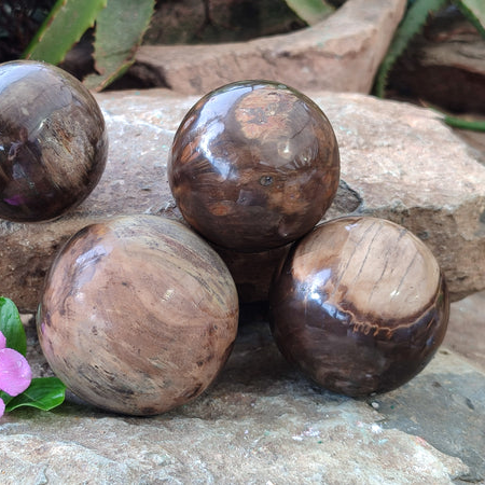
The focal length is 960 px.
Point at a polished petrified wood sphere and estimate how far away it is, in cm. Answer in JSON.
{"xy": [138, 315], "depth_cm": 34.2}
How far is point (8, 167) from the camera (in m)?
0.368
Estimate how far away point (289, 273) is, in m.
0.374
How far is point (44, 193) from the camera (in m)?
0.377
